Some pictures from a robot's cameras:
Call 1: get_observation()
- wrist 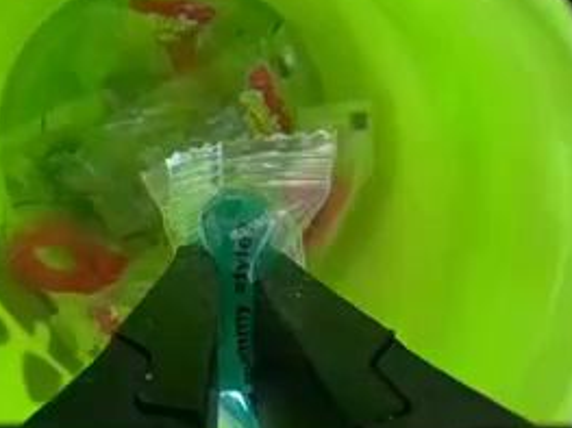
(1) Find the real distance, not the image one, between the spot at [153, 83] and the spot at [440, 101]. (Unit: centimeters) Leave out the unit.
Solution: 8.5
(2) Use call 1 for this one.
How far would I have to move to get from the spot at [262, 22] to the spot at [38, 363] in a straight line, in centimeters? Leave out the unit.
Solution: 11.7
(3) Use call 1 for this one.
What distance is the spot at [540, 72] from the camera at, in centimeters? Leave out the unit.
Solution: 13.6
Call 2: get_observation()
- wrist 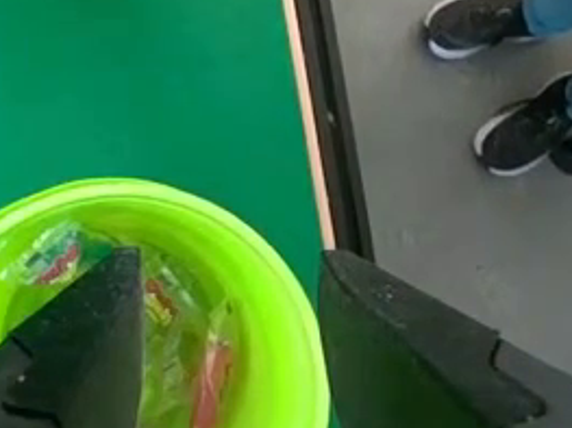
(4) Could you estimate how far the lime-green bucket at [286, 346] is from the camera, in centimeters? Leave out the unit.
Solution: 27.6
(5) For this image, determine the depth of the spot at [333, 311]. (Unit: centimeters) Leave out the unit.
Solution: 10.0
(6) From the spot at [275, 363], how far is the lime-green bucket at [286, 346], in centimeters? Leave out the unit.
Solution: 1.6
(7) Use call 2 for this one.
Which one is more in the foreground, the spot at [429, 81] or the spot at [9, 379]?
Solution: spot at [9, 379]
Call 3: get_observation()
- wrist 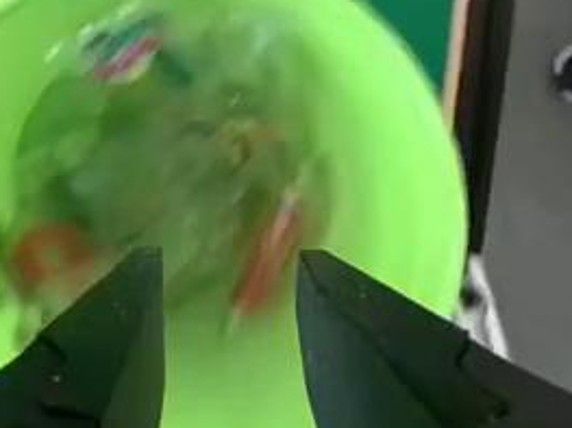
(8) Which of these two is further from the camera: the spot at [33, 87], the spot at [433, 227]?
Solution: spot at [33, 87]
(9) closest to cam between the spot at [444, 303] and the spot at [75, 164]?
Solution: spot at [444, 303]
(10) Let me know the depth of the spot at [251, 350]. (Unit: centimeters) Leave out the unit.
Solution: 23.4
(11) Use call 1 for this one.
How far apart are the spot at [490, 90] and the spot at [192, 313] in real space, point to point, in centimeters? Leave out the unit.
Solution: 9.6
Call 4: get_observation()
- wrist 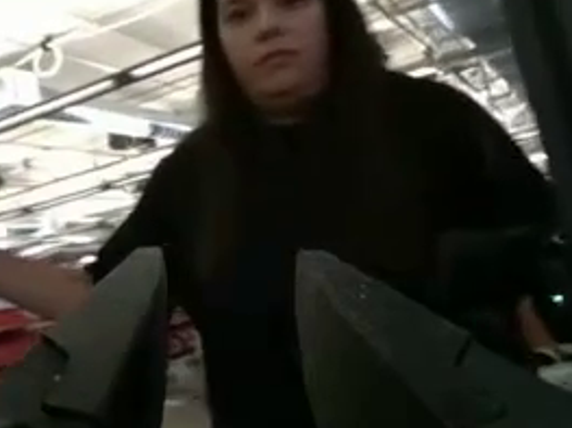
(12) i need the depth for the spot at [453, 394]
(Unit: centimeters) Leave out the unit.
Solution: 6.8
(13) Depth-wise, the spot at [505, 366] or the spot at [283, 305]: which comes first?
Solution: spot at [505, 366]
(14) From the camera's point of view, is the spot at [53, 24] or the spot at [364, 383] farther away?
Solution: spot at [53, 24]
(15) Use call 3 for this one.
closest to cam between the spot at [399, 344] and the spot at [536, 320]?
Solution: spot at [399, 344]
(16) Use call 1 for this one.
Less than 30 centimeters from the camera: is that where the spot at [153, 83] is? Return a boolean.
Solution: true
